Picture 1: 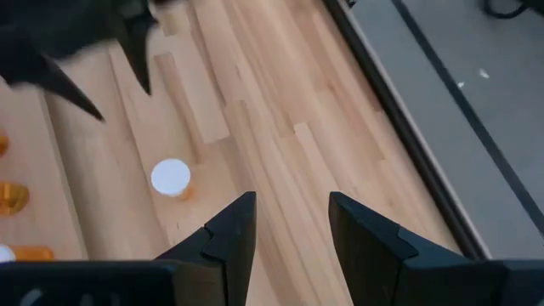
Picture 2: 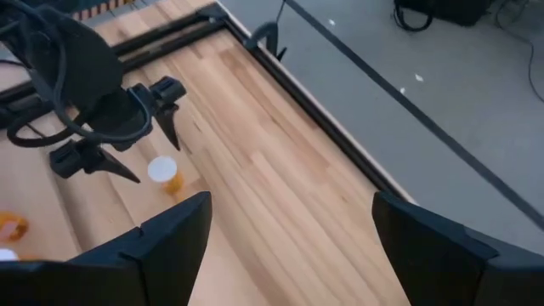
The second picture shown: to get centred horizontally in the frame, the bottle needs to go right.
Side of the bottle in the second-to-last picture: left.
